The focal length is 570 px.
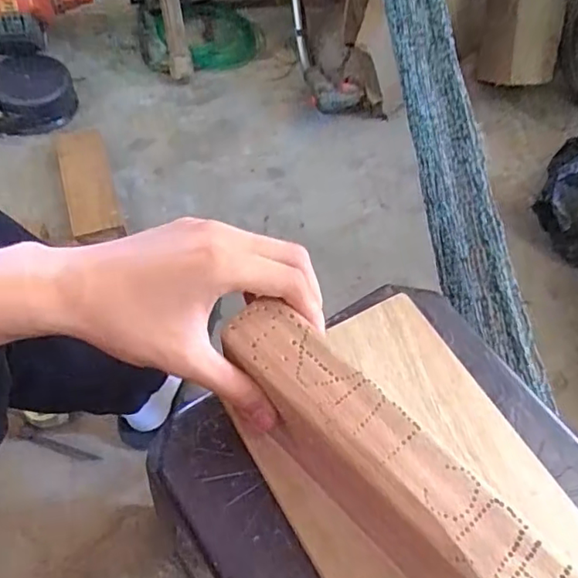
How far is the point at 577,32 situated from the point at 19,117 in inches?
44.05

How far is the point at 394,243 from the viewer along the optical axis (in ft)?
3.526

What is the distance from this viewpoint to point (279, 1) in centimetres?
139.5

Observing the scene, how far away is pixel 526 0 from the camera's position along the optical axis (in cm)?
115.4

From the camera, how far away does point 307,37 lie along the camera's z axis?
1284mm

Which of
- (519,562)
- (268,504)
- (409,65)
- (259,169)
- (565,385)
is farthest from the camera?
(259,169)

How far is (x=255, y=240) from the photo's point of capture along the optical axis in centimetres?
30.9

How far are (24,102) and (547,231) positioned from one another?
102.0cm

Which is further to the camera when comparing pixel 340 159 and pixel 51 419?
pixel 340 159

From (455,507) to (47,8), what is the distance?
4.490 feet

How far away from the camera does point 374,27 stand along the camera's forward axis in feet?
3.476

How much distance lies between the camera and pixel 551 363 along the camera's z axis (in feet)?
3.070

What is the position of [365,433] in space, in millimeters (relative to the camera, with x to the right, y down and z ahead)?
(37, 70, 276)

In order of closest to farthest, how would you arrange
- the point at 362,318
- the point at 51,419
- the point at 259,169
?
the point at 362,318 → the point at 51,419 → the point at 259,169

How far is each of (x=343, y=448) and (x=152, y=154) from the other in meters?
0.973

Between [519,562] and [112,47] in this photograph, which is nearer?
[519,562]

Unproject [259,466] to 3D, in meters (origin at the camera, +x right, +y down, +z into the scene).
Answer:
(-0.020, 0.116, 0.370)

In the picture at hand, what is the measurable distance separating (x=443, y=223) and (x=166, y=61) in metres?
0.871

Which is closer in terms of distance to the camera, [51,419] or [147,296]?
[147,296]

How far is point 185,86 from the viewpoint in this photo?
4.141 feet

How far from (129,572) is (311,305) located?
23.66 inches

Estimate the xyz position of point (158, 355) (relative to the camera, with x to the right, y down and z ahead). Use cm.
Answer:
(-6.8, 3.5, 29.4)

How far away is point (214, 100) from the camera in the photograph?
4.089ft
